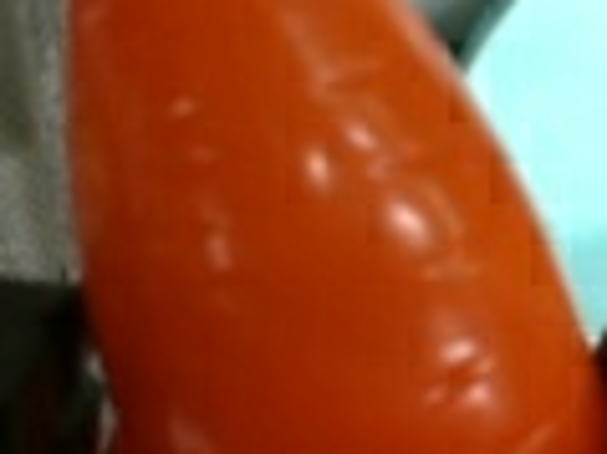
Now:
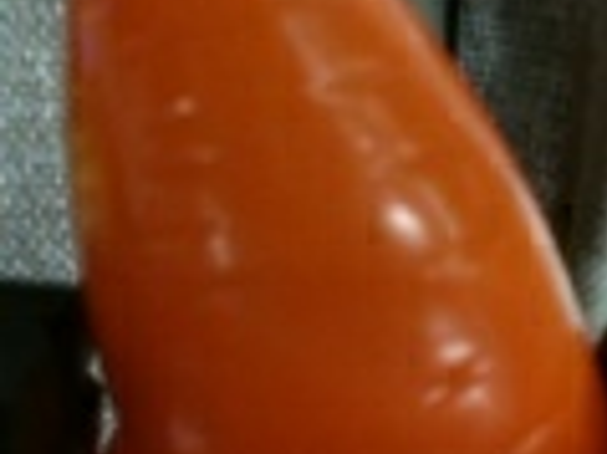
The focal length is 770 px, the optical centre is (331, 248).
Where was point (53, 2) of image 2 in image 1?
out of view
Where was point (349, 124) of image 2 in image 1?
moved
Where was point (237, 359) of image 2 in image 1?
moved
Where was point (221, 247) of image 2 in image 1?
moved
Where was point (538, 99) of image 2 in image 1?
hidden
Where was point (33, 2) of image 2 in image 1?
out of view
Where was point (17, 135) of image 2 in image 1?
out of view
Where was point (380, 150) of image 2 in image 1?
moved
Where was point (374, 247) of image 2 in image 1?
moved
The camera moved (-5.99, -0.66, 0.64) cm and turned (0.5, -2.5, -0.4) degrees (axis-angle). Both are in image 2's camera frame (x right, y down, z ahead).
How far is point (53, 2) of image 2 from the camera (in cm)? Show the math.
Same point in image 1: out of view, so can't triangulate
Estimated depth ≈ 24.0 cm
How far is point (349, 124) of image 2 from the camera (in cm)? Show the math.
Same point in image 1: it moved, so can't triangulate
Estimated depth ≈ 5.4 cm
